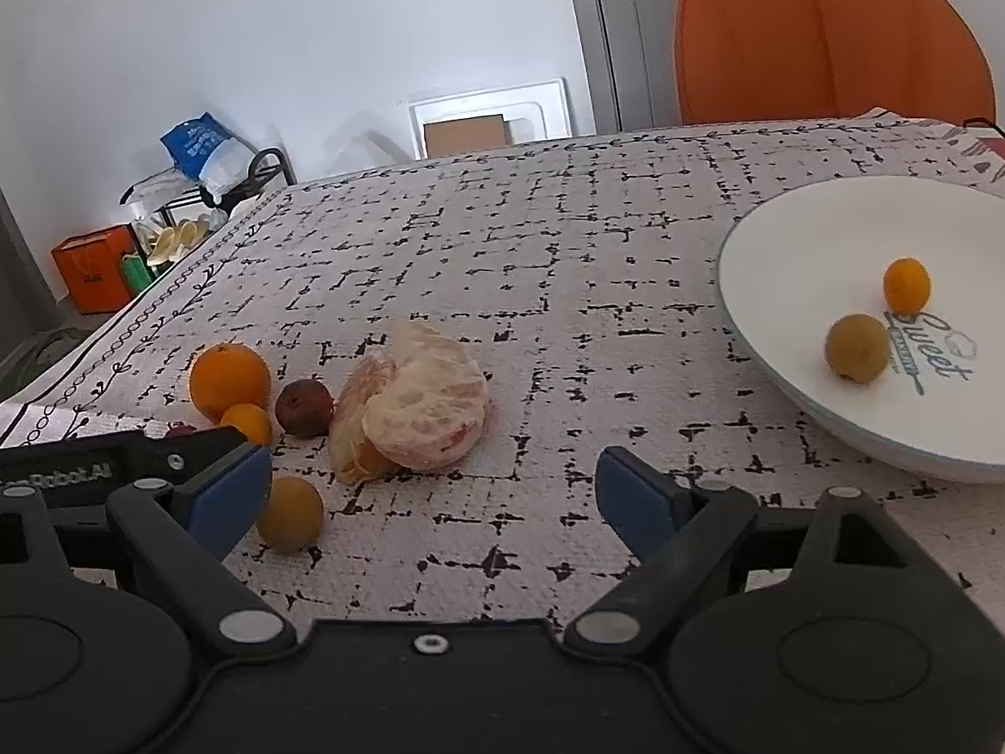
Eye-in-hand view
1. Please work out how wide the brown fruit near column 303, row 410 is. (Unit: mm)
26
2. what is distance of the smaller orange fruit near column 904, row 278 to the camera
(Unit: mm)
207
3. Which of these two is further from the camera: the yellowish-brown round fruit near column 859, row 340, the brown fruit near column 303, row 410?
brown fruit
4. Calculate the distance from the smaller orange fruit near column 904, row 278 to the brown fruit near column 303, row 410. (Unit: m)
0.274
